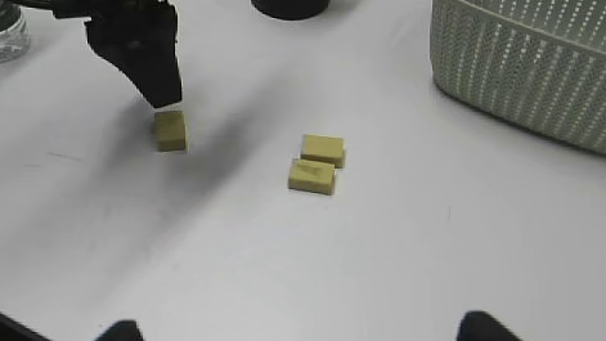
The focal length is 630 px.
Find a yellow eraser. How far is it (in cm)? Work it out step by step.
Position in the image: (312, 176)
Endpoints: (290, 173), (333, 180)
Size in the image = sqrt((333 - 290)^2 + (180 - 173)^2) = 44 px
Real size ≈ 3.1 cm
Depth = focal length * real size / size in the image = 630 * 3.1 / 44 = 44.4 cm
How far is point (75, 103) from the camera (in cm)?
49.7
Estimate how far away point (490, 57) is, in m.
0.462
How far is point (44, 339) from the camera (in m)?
0.372
